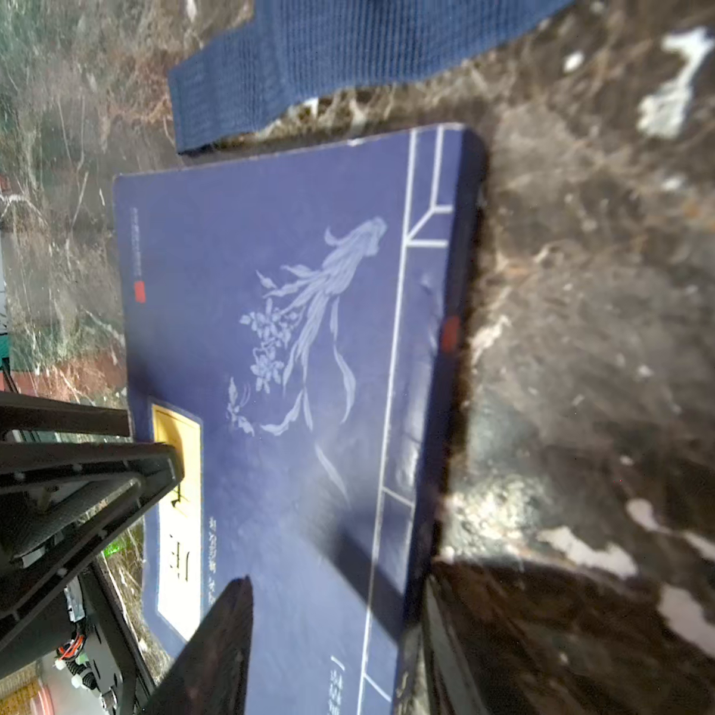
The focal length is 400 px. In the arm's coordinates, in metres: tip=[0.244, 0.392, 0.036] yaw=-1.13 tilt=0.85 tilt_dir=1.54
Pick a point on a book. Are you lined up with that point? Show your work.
Book: pixel (291, 371)
Where the gripper would land if it went straight down: (348, 584)
Gap right in the image ≈ -0.018 m
Gap up in the image ≈ 0.048 m
Image right, in the arm's axes = (cos(yaw), sin(yaw)) = (cos(-1.13), sin(-1.13)) = (0.427, -0.904)
Image up, in the arm's axes = (-sin(yaw), cos(yaw)) = (0.904, 0.427)
Move = gap right × image right + gap up × image up = -0.018 × (0.427, -0.904) + 0.048 × (0.904, 0.427) = (0.036, 0.037) m
New position = tip + move = (0.244, 0.392) + (0.036, 0.037) = (0.280, 0.429) m
Distance to move = √(0.036² + 0.037²) = 0.052 m
Lined up (within 0.02 m)? 0.052 ≥ 0.02, so no
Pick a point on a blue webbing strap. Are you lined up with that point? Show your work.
Blue webbing strap: pixel (323, 61)
Where the gripper would land if it went straight down: (348, 584)
Gap right in the image ≈ -0.008 m
Gap up in the image ≈ 0.115 m
Image right, in the arm's axes = (cos(yaw), sin(yaw)) = (cos(-1.13), sin(-1.13)) = (0.427, -0.904)
Image up, in the arm's axes = (-sin(yaw), cos(yaw)) = (0.904, 0.427)
Move = gap right × image right + gap up × image up = -0.008 × (0.427, -0.904) + 0.115 × (0.904, 0.427) = (0.101, 0.056) m
New position = tip + move = (0.244, 0.392) + (0.101, 0.056) = (0.345, 0.448) m
Distance to move = √(0.101² + 0.056²) = 0.115 m
Lined up (within 0.02 m)? 0.115 ≥ 0.02, so no
